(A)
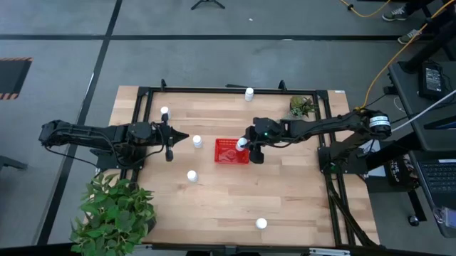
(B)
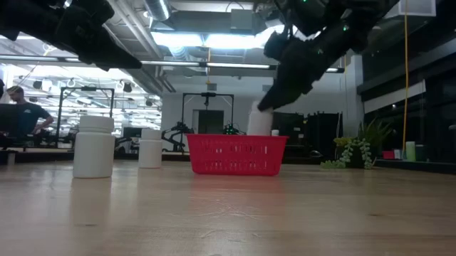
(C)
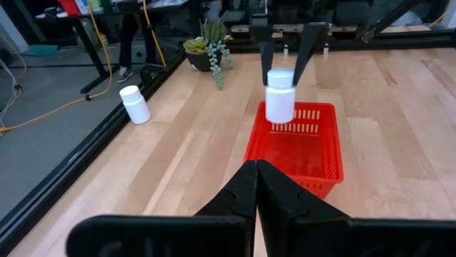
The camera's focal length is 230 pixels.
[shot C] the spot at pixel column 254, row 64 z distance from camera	63.4 centimeters
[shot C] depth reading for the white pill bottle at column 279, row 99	32.2 centimeters
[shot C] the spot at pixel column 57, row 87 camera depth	275.7 centimeters
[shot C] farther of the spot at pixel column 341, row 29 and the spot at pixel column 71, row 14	the spot at pixel column 71, row 14
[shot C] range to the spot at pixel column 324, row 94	47.8 centimeters
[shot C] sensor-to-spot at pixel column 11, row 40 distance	354.9 centimeters
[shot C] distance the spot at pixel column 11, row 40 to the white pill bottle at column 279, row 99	484.5 centimeters
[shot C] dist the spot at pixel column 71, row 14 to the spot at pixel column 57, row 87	107.9 centimeters
